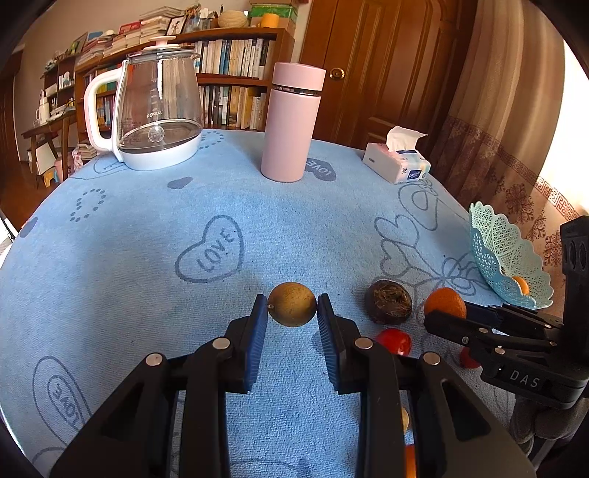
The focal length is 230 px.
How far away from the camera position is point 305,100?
0.232 m

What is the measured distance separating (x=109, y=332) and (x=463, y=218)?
0.532 metres

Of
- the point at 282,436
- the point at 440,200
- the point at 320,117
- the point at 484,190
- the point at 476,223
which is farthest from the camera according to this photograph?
the point at 320,117

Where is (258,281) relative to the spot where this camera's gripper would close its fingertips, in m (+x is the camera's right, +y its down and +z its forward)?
(-0.027, -0.003, 0.051)

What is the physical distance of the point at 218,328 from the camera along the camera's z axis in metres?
0.145

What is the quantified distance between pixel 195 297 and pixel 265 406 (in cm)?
9.4

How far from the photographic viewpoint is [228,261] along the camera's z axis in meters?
0.190

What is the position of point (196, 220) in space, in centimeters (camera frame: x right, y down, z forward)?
(-9.7, -2.2, 21.6)

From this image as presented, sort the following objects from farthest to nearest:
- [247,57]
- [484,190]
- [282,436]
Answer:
[247,57], [484,190], [282,436]

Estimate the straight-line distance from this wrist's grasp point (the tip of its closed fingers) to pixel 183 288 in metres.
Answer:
0.090

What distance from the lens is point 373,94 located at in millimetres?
927

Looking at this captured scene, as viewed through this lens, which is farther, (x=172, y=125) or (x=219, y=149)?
(x=219, y=149)

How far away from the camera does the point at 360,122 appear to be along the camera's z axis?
40.94 inches

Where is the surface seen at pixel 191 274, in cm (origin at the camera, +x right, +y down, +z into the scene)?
(-8.2, 2.6, 17.1)

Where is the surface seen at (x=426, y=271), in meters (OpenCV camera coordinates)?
(0.153, 0.033, 0.224)

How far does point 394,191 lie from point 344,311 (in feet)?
0.858

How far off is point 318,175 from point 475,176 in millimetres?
775

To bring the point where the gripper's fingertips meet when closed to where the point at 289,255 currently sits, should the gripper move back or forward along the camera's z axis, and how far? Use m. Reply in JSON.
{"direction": "forward", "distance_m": 0.077}

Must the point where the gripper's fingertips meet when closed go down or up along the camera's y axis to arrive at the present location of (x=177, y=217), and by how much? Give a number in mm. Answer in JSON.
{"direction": "up", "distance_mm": 61}

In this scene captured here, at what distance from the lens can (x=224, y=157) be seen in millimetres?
330

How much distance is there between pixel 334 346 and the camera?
0.263 feet

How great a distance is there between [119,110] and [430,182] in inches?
24.21

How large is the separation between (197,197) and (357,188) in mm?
228

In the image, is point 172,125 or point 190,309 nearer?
point 190,309

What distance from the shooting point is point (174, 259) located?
0.177 meters

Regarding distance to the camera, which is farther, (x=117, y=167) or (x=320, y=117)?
(x=320, y=117)

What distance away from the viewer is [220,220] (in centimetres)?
22.3
